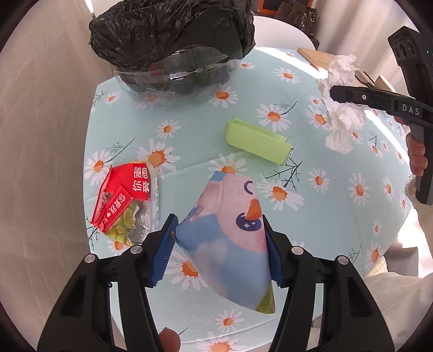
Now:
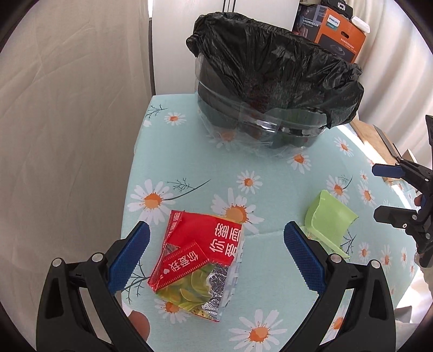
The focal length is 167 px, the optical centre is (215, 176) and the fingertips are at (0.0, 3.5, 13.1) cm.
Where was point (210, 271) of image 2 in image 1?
[135, 207]
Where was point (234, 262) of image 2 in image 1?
[152, 197]
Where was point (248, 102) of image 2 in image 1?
[133, 69]
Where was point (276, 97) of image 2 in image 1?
[147, 56]
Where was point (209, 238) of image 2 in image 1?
[131, 180]
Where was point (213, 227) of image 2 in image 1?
[132, 171]
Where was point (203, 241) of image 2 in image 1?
[127, 184]
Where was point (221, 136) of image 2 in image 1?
[146, 99]
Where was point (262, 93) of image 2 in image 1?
[137, 58]
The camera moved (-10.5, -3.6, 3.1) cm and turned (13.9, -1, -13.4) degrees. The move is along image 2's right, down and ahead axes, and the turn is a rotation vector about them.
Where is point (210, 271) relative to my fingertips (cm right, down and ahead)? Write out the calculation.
In image 1: (135, 207)
Lens distortion: too large to triangulate
Estimated depth ≈ 14.9 cm
Right of the camera ≈ -0.5 cm
Down from the camera ≈ 9.6 cm
From the fingertips = (right, down, depth) - fingertips = (-0.5, 9.6, 14.9) - (0.0, 3.5, 13.1) = (-0.5, 6.1, 1.8) cm
If I closed now, would that point be between the fingertips? no
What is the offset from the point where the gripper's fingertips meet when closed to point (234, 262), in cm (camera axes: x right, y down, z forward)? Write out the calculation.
In image 1: (152, 197)
Lens distortion: too large to triangulate
Estimated depth ≈ 15.9 cm
Right of the camera ≈ 1.9 cm
Down from the camera ≈ 9.1 cm
From the fingertips = (right, down, depth) - fingertips = (1.9, 9.1, 15.9) - (0.0, 3.5, 13.1) = (1.9, 5.6, 2.8) cm
If I closed now, would that point be between the fingertips? no
